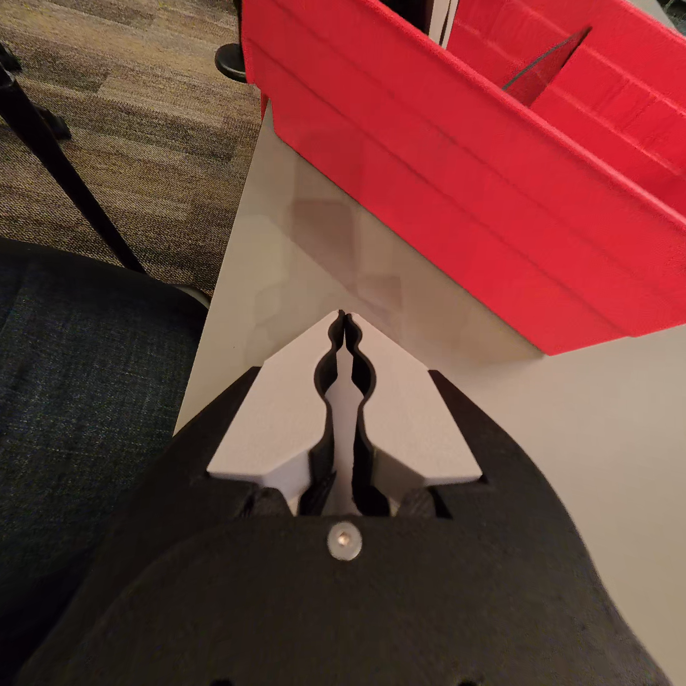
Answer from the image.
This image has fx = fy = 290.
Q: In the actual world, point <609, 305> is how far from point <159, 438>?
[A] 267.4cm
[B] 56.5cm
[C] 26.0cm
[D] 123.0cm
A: [C] 26.0cm
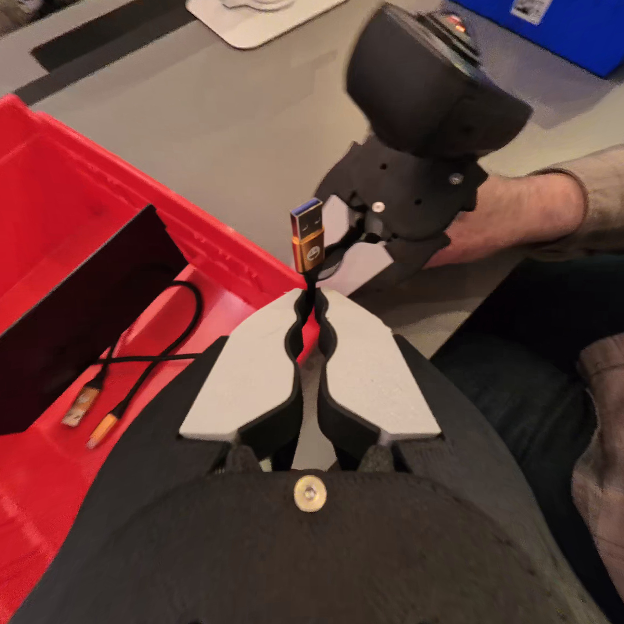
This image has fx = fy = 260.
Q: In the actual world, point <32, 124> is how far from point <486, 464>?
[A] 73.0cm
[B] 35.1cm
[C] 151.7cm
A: [B] 35.1cm
